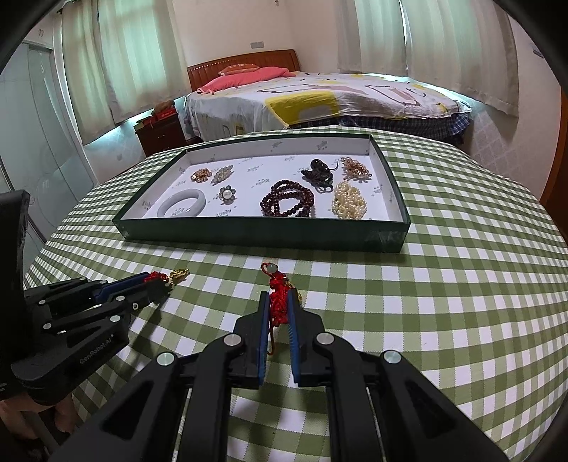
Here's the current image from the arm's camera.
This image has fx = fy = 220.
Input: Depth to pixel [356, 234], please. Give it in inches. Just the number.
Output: 6.3
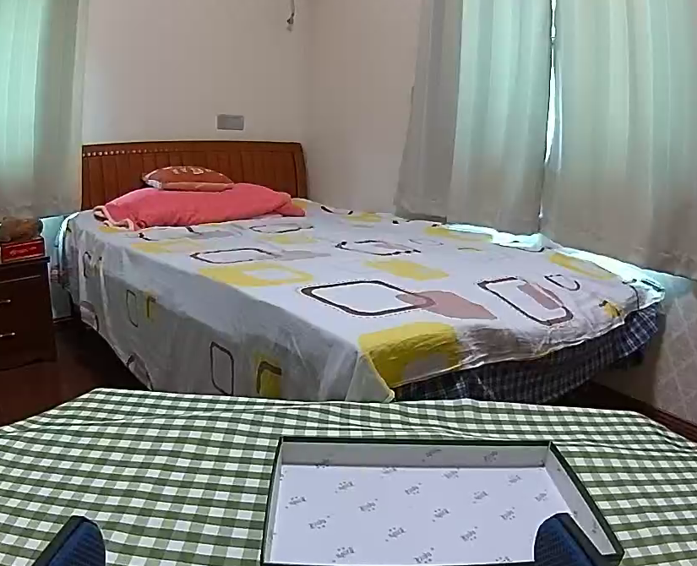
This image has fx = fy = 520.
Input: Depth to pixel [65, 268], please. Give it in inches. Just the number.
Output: 83.1
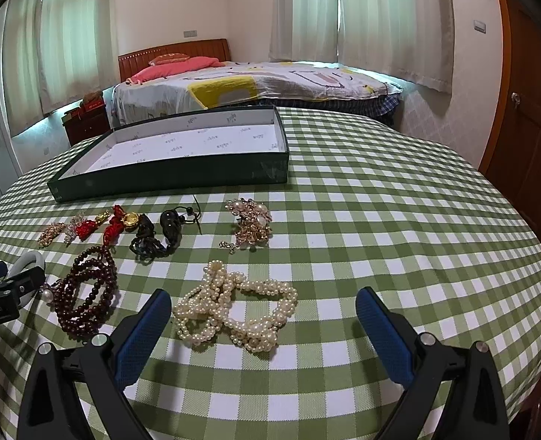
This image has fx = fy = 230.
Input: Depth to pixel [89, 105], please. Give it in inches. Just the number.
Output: 54.7
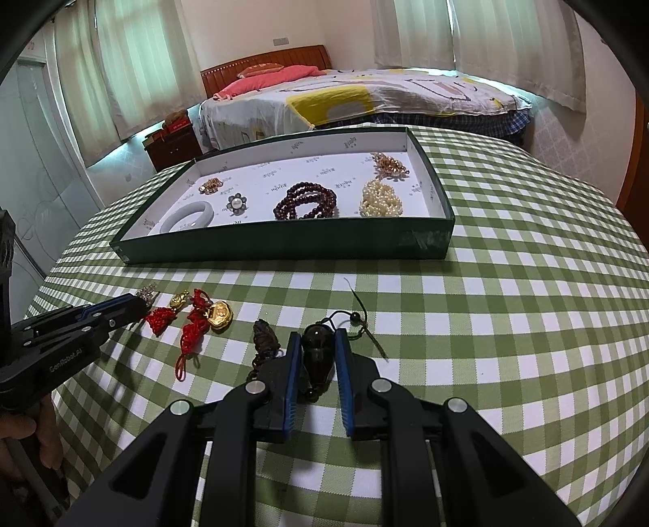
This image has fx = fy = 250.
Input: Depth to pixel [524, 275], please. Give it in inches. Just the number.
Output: 5.1
